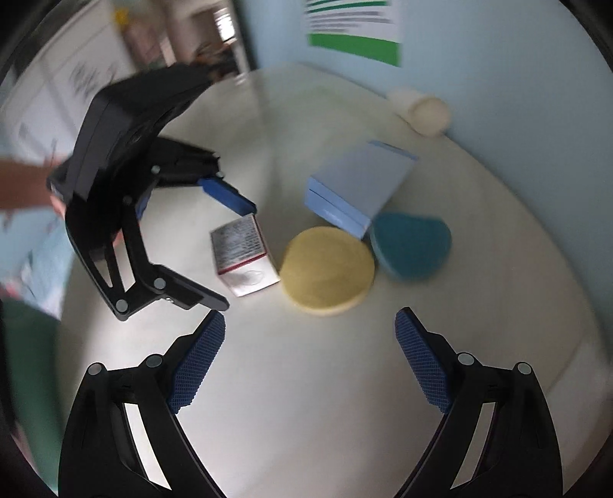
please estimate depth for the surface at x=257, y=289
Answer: Its depth is about 21cm.
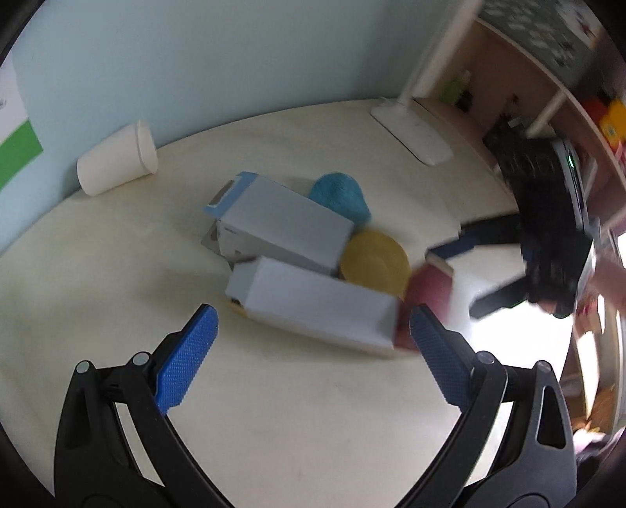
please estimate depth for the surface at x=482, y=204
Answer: Its depth is about 34cm.
